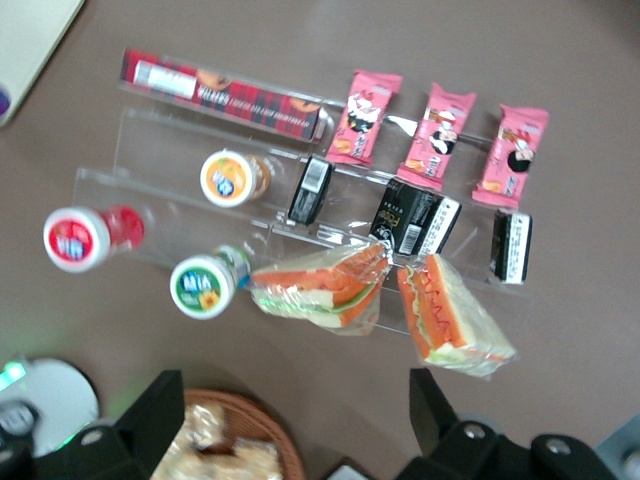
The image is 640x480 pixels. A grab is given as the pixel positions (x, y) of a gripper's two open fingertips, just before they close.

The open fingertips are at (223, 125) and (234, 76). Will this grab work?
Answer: Yes

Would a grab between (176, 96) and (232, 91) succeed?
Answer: No

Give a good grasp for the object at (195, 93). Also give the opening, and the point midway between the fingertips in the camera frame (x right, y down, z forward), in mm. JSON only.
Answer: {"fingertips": [[220, 127], [234, 72]], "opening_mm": 67, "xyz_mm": [-118, -170, 465]}

